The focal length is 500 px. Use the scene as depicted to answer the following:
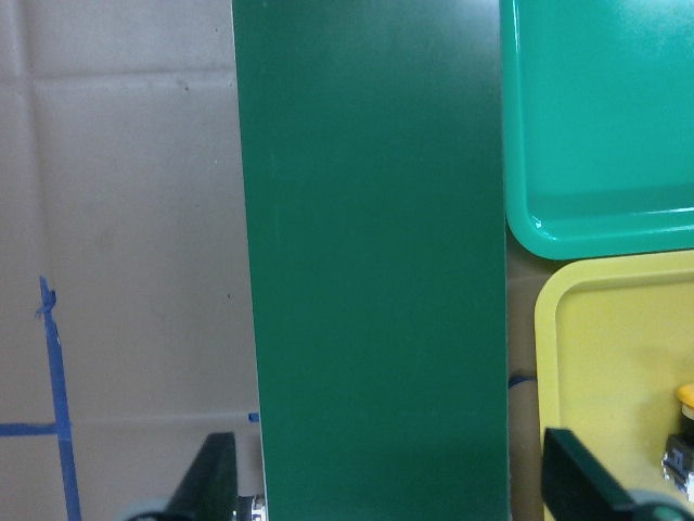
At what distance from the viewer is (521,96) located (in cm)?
32.4

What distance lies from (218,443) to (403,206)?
18.4cm

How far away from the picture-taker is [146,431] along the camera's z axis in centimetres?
37.3

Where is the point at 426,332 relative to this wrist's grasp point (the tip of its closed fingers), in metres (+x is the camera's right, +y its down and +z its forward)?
(0.032, -0.015, 0.136)

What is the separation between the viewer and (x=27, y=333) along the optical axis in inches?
14.34

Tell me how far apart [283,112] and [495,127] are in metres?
0.119

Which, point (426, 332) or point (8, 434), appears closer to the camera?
point (426, 332)

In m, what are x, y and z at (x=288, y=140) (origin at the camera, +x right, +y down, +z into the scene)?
(-0.036, -0.065, 0.281)

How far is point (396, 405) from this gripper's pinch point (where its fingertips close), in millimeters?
144

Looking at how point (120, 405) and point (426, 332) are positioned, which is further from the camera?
point (120, 405)

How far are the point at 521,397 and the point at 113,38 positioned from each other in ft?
1.273

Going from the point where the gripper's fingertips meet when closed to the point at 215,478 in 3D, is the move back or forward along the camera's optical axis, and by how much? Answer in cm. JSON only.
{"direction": "back", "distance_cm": 3.7}

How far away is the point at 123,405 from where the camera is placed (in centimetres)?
37.1

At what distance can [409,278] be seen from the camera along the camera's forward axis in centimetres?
29.2

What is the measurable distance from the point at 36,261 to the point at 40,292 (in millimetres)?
23

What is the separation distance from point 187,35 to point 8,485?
35.9 cm

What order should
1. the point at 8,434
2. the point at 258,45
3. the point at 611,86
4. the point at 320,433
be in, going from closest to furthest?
the point at 258,45 < the point at 320,433 < the point at 611,86 < the point at 8,434

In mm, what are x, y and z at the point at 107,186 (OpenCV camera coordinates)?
(-174, -50, 354)

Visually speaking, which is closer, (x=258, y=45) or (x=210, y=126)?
(x=258, y=45)

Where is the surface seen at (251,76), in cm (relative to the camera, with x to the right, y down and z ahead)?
(-5.6, -10.0, 27.6)

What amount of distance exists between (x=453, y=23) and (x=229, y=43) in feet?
0.516

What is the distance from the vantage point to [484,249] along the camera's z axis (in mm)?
291

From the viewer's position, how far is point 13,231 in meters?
0.356

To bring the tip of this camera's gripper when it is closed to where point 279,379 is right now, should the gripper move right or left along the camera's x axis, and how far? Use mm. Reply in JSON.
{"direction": "left", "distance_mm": 55}

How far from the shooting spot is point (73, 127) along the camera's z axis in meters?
0.349

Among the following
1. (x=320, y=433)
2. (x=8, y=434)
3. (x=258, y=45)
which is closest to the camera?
(x=258, y=45)

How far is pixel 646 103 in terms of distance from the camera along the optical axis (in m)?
0.351
